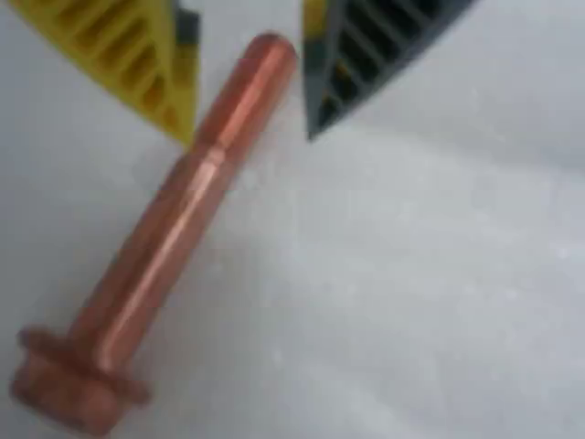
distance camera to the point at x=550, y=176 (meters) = 0.17
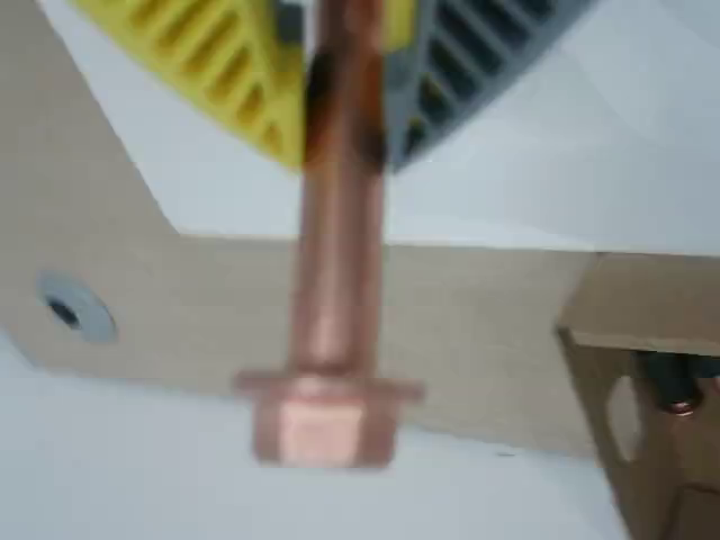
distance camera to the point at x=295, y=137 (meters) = 0.09
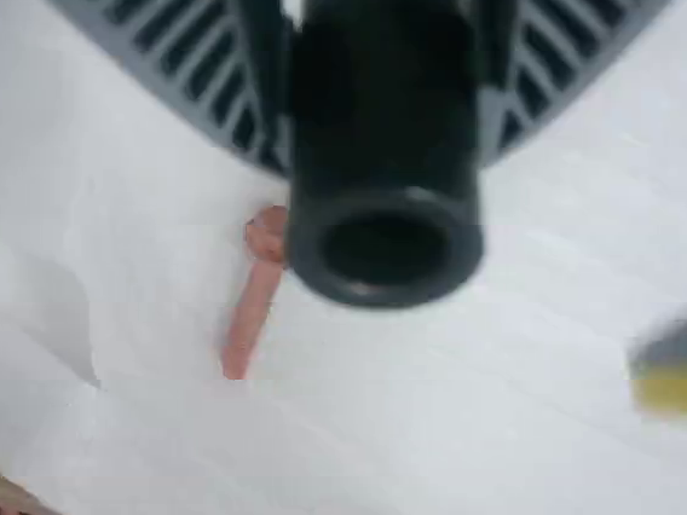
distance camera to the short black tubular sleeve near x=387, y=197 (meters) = 0.07
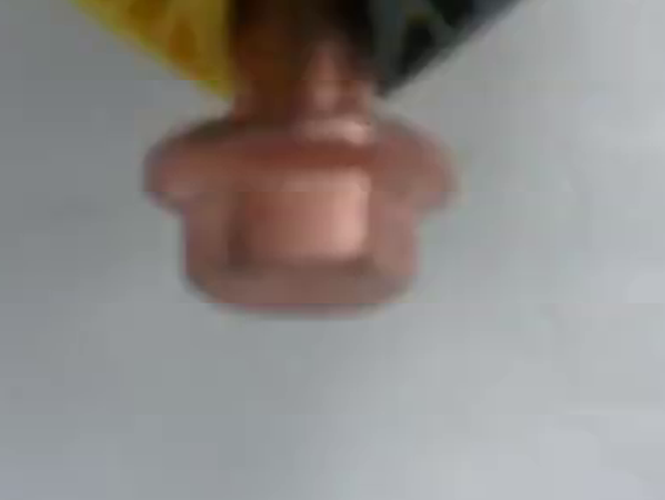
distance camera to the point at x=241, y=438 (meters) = 0.16
